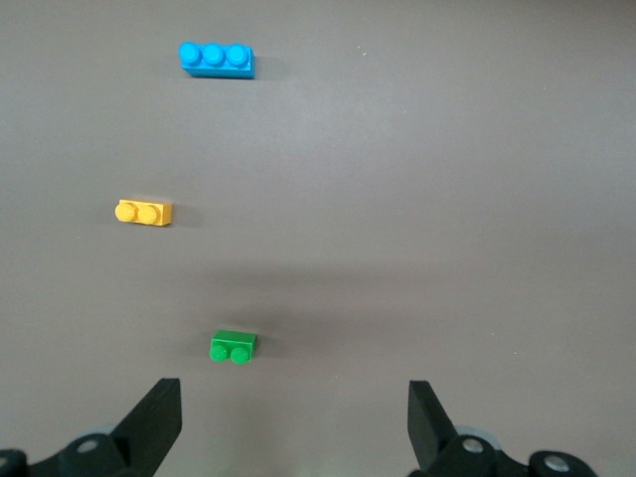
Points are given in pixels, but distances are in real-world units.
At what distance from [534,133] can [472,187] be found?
123 mm

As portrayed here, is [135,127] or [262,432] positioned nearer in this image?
[135,127]

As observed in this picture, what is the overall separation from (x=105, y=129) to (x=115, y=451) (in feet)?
1.91

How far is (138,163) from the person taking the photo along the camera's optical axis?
1.897 feet

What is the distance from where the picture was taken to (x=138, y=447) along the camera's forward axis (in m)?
0.12

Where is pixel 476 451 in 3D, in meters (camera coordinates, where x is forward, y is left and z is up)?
(0.103, -0.042, -0.056)

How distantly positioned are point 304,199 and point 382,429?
0.42 meters

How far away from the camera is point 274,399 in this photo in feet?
2.12

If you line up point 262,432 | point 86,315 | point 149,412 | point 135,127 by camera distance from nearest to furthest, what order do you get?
point 149,412, point 135,127, point 86,315, point 262,432

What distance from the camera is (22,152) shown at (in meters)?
0.57

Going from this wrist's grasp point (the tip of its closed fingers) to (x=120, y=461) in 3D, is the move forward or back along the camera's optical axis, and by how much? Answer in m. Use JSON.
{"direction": "back", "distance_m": 0.074}

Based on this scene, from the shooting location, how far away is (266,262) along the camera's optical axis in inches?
23.94

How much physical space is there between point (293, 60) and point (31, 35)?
373mm

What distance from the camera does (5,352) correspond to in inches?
24.39

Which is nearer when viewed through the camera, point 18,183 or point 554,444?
point 18,183

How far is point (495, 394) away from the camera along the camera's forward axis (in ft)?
2.15

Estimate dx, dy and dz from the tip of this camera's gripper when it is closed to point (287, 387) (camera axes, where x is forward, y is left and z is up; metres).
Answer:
(0.478, 0.045, -0.179)

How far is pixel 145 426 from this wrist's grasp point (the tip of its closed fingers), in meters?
0.06

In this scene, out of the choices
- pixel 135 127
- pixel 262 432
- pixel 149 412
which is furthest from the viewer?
pixel 262 432

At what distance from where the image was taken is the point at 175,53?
0.55 metres

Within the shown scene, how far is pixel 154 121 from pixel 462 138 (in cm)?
46.4

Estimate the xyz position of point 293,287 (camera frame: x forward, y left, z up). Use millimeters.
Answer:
(616, 44, -72)

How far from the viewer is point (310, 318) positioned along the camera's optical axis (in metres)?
0.62

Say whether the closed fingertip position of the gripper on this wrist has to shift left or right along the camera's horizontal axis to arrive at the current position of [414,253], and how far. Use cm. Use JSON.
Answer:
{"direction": "right", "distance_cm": 15.9}

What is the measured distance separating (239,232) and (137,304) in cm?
20.4

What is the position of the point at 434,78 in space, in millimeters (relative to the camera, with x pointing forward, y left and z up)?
(570, -169, 245)
